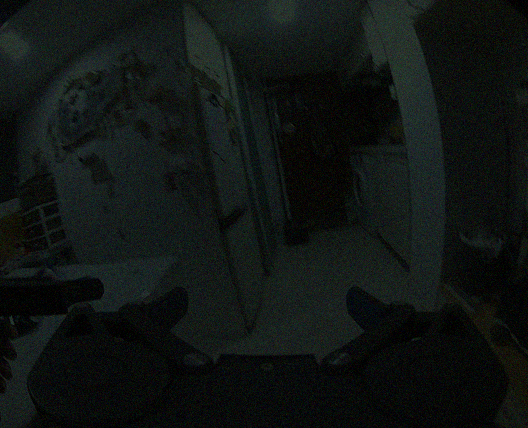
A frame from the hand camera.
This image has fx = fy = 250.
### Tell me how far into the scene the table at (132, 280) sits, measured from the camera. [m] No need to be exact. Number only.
0.5

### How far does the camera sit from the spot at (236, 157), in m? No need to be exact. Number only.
1.5

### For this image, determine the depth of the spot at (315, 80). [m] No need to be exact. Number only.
2.7

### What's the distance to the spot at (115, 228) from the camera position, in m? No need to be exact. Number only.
1.2

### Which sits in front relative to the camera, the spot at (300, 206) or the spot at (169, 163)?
spot at (169, 163)

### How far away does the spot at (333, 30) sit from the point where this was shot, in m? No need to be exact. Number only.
1.5

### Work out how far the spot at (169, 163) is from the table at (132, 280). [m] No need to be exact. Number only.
0.7

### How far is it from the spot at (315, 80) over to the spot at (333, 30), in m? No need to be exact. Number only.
1.2

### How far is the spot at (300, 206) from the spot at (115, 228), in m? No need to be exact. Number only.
2.4

